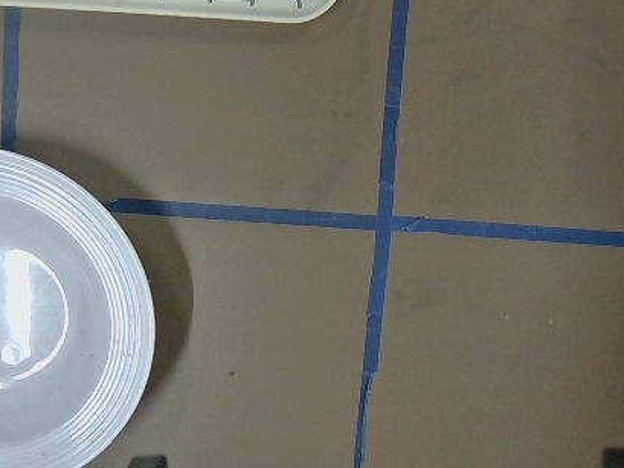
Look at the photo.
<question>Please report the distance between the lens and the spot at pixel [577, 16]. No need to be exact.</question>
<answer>442 mm.</answer>
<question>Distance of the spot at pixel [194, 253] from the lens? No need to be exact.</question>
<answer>471 mm.</answer>
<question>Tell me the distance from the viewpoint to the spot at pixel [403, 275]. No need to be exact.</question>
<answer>472 mm.</answer>
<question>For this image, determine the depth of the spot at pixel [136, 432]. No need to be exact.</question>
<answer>492 mm.</answer>
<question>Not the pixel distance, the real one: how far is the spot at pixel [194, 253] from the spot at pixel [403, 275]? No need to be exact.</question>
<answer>139 mm.</answer>
